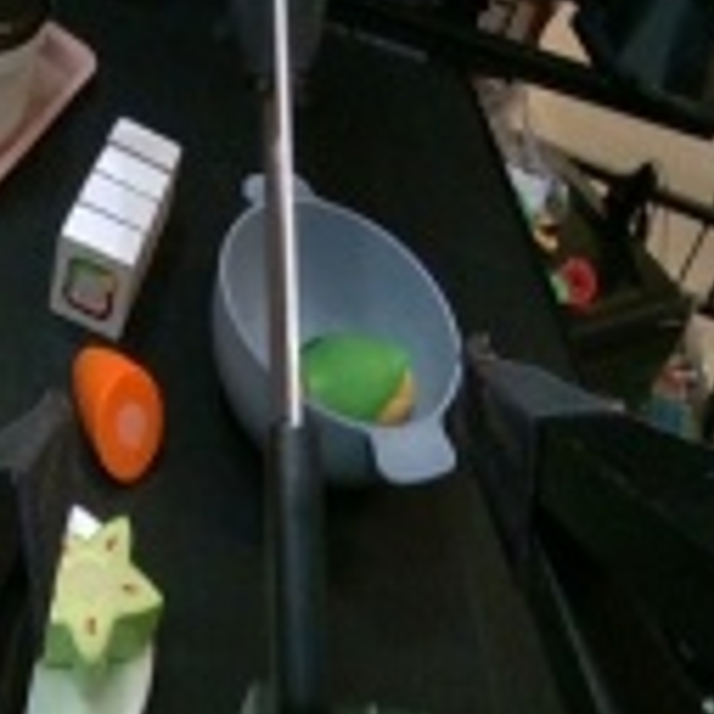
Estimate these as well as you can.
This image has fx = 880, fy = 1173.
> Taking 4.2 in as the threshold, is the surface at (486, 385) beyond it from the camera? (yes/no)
yes
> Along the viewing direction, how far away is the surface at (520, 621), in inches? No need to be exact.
17 in
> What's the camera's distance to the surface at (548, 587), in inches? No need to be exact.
5 in
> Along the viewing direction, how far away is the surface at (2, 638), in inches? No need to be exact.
5 in
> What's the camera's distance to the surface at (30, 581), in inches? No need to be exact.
5 in
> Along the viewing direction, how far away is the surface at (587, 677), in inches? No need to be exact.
5 in
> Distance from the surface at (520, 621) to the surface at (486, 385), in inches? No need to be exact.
12 in
